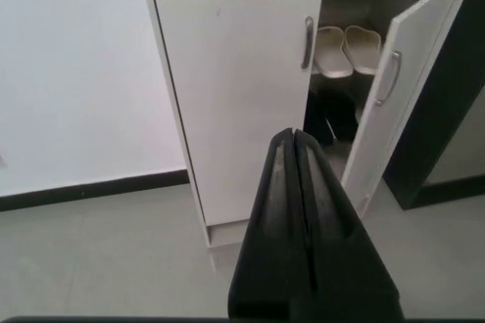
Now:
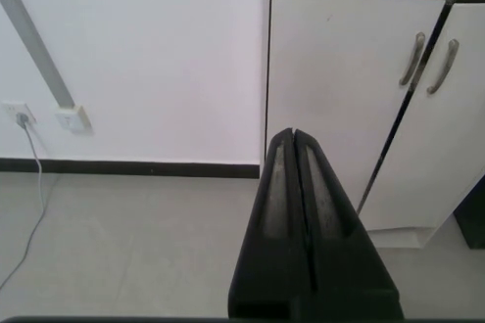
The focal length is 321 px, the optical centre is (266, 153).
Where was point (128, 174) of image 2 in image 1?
[57, 202]
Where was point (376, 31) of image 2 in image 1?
[267, 21]
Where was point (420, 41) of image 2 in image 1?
[310, 25]
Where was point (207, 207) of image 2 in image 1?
[148, 221]
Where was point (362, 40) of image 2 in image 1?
[255, 31]
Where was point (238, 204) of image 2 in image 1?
[180, 210]
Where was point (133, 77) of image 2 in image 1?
[38, 98]
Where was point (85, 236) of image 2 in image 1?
[15, 278]
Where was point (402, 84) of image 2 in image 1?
[303, 68]
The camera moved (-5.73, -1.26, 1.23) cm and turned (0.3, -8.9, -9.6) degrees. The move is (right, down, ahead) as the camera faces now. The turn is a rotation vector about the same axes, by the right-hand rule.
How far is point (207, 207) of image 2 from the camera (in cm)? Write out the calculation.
Same point in image 1: (148, 221)
Lens distortion: small
With the camera's turn undone = (148, 221) rotated by (-0.3, 8.9, 9.6) degrees = (192, 204)
Shift in x = 192 - 207 = -15 px
Pixels from centre = 192 - 266 = -74 px
Depth = (focal length * move right - pixels from centre * move ahead) / shift = (321 * (-5.73) - (-74) * 1.23) / (-15) = (-1839.33 - (-91.02)) / (-15) = -1748.31 / (-15) = 116.6 cm
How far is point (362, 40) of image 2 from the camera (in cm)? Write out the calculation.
Same point in image 1: (255, 31)
Lens distortion: small
With the camera's turn undone = (255, 31) rotated by (-0.3, 8.9, 9.6) degrees = (325, 36)
Shift in x = 325 - 362 = -37 px
Pixels from centre = 325 - 266 = 59 px
Depth = (focal length * move right - pixels from centre * move ahead) / shift = (321 * (-5.73) - 59 * 1.23) / (-37) = (-1839.33 - 72.57) / (-37) = -1911.9 / (-37) = 51.7 cm
